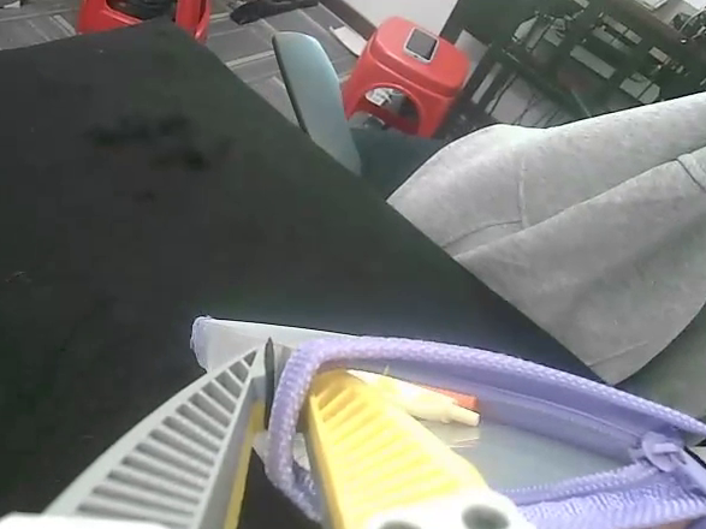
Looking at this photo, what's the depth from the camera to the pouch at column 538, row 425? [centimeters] 14.5
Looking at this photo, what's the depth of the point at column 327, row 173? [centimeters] 47.6
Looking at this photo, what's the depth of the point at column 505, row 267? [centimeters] 45.7
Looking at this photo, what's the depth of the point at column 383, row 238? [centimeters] 45.3
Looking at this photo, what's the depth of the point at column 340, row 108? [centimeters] 65.3
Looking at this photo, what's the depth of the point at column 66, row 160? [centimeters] 37.9
